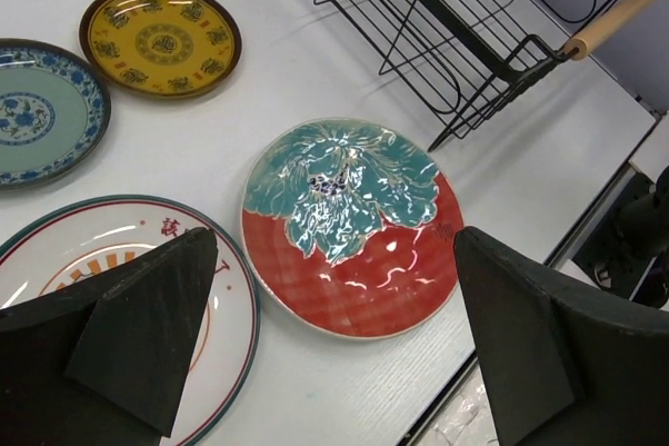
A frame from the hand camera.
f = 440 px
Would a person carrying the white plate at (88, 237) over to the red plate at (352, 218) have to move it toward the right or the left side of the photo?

Right

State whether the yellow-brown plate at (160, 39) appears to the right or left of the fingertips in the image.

Left

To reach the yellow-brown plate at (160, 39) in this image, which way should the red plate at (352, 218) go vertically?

Up

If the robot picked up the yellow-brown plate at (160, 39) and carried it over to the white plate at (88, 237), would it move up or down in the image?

Down

